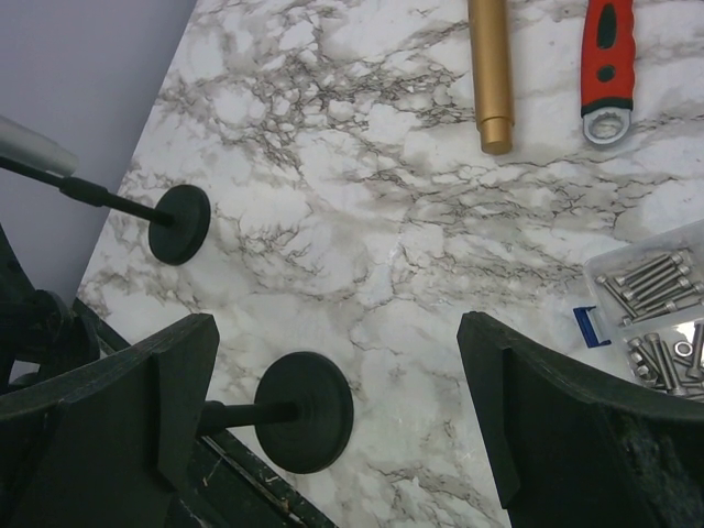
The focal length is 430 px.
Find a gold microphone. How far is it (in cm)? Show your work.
Position in the image: (492, 81)
Opposite edges: (473, 78), (511, 75)
Span in the image = sqrt((511 - 473)^2 + (78 - 75)^2) = 38 px
Physical span: about 3.1 cm
Distance = focal length * physical span / span in the image = 430 * 3.1 / 38 = 35.1 cm
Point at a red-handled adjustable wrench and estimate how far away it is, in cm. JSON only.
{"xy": [607, 41], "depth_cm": 32.3}
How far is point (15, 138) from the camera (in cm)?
37.9
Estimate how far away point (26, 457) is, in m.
0.063
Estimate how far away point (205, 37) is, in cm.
64.9
